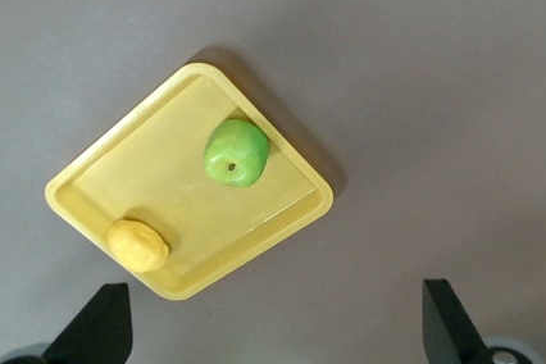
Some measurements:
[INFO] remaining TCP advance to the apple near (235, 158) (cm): 41
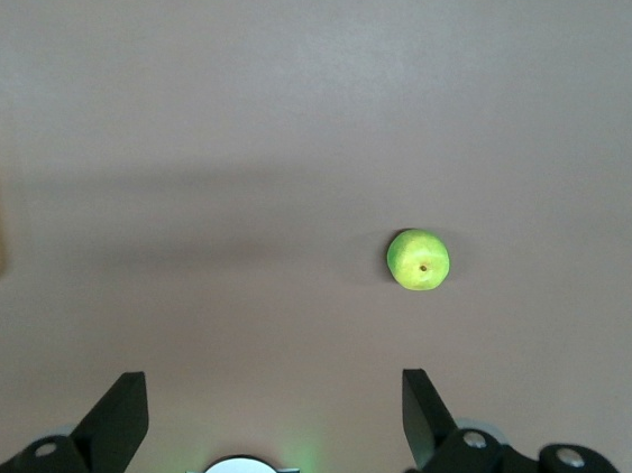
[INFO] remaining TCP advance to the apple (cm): 40
